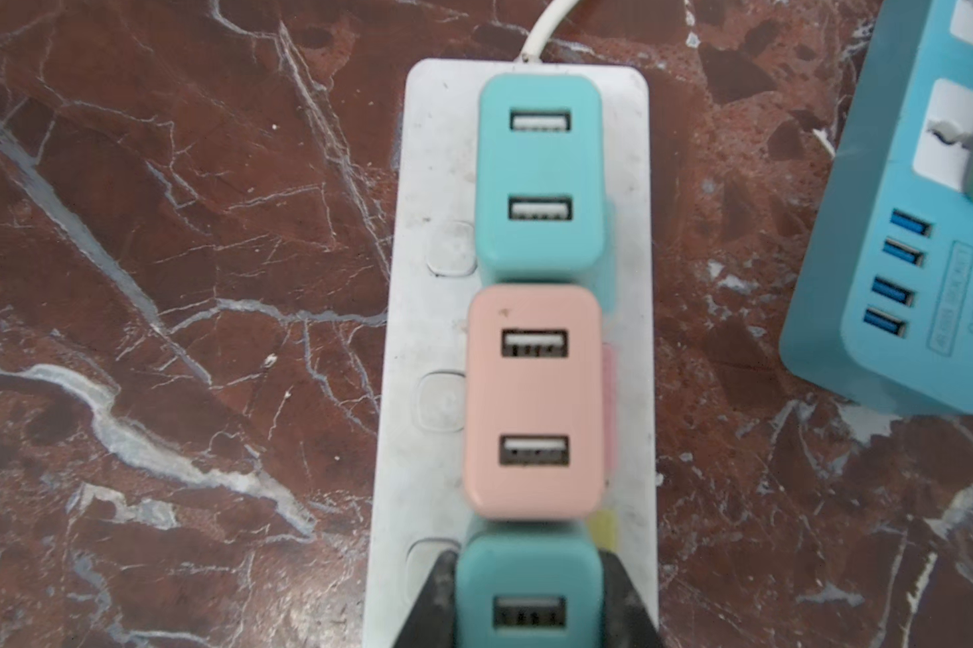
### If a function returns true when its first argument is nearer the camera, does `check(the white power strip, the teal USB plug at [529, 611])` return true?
no

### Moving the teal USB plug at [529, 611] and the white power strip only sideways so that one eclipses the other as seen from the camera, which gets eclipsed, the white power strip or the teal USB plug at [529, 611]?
the white power strip

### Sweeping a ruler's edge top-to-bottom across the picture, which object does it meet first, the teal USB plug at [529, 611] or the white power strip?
the white power strip

